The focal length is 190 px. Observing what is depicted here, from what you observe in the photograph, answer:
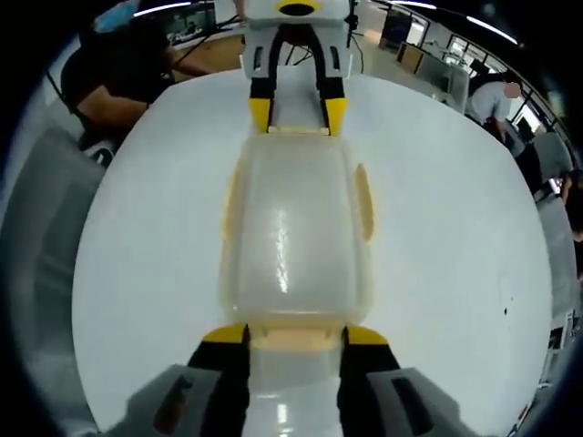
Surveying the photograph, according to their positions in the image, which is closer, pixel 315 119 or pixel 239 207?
pixel 239 207

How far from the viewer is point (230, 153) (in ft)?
0.597

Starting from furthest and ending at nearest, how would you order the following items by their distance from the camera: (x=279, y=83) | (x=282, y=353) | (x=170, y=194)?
(x=279, y=83)
(x=170, y=194)
(x=282, y=353)

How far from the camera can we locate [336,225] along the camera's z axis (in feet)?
0.481

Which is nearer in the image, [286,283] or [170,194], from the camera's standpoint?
[286,283]

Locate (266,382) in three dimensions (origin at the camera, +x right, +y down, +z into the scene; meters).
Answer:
(-0.019, 0.109, 0.107)

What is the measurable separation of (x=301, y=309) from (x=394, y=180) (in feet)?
0.516

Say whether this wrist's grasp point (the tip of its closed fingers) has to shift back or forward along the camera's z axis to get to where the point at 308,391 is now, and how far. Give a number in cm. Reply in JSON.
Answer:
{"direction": "back", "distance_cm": 2.3}

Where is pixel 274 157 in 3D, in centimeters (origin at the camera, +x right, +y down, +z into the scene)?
(-1.7, -6.9, 16.6)

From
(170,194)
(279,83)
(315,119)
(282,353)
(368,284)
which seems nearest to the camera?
(282,353)

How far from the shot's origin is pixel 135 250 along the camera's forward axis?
13.8cm

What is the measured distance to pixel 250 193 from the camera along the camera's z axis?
0.499 feet

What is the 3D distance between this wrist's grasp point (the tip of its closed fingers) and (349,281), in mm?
36

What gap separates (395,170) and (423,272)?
0.370 ft

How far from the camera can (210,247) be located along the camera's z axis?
0.472 ft

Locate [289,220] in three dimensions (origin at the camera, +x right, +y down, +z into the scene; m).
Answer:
(-0.003, -0.009, 0.145)

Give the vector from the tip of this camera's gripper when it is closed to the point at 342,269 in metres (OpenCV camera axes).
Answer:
(0.024, -0.029, 0.006)

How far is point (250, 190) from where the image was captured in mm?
153

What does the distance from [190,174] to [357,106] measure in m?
0.250

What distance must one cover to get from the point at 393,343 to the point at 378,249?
8.0 cm

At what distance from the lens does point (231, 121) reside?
205 mm

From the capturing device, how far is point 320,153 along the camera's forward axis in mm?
173

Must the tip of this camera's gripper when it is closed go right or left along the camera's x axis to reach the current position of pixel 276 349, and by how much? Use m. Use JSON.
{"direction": "left", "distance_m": 0.022}

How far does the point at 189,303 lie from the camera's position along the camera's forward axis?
126 millimetres

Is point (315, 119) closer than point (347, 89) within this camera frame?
Yes

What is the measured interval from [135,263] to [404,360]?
0.831 ft

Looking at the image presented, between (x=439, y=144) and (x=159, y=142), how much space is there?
0.421 metres
